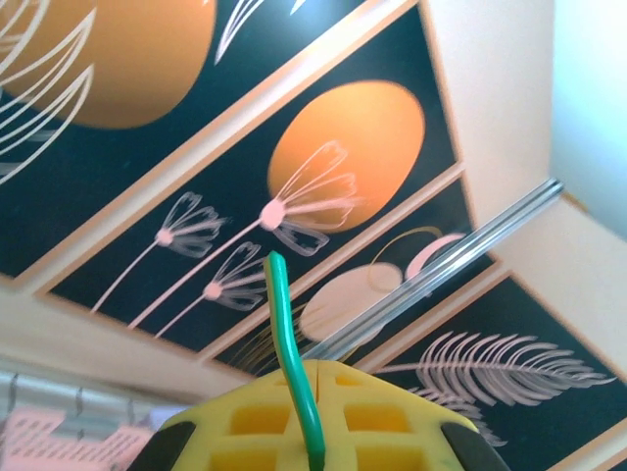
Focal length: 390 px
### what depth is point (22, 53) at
The estimated depth of point (22, 53) from the camera is 0.343 m.

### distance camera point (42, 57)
The distance from the camera to point (42, 57) comes out to 0.351 m.

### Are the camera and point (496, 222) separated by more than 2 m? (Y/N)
N

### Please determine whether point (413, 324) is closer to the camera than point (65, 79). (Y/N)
N

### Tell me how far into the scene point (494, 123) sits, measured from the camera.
Point (494, 123) sits 0.676 m from the camera.

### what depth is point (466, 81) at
The image puts point (466, 81) at a depth of 0.588 m.

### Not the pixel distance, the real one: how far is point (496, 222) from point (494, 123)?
In the real scene, point (496, 222) and point (494, 123) are separated by 0.283 m, point to point.

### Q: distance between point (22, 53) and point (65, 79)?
From point (22, 53) to point (65, 79) it is 0.036 m.

